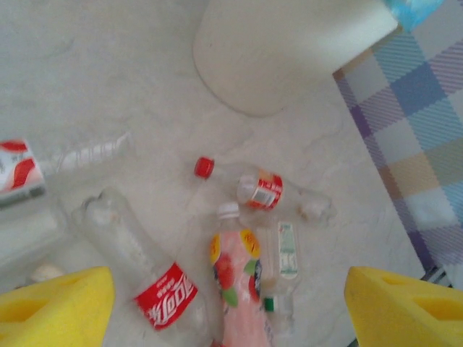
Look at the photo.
### How far to the left or right of where the gripper is pointing is the label seen at column 163, row 303?
1: 2.7 inches right
2: 2.7 inches left
2

### Q: lateral offset of the pink bottle seen at column 235, row 249 from the end effector's fingertips.
0.4 inches right

### if the hand moves 14 inches straight ahead, does it still fall short of the label seen at column 163, row 303
1: Yes
2: No
2

